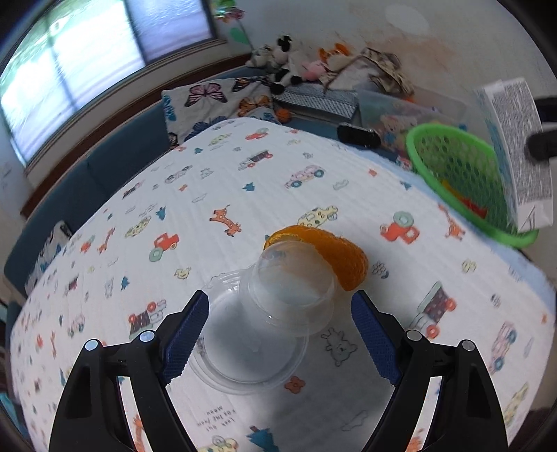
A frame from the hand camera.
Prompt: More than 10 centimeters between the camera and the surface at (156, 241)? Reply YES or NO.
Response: YES

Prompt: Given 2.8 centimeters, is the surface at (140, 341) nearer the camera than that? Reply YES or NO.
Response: NO

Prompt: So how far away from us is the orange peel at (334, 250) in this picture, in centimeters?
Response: 13.2 centimeters

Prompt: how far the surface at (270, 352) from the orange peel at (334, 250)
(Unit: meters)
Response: 0.085 meters

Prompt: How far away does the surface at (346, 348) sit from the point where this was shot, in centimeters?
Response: 13.0 centimeters

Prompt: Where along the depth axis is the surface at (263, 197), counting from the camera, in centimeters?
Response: 24.1 centimeters

